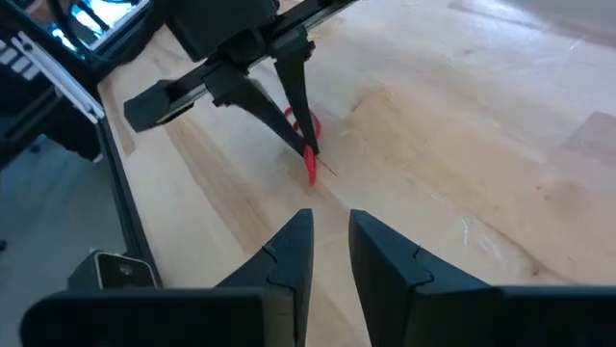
closest to cam between point 465,257 and point 238,159?
Answer:
Point 465,257
Let me know the depth of point 80,212.
Answer:
174.6 centimetres
Which of these two is further from the camera: point 466,203, point 89,263?
Answer:
Point 89,263
From where this photo was taken, how far away is point 142,121?
Answer:
20.0 centimetres
Distance between point 89,263 and point 80,212 please
Answer:
191.8 centimetres
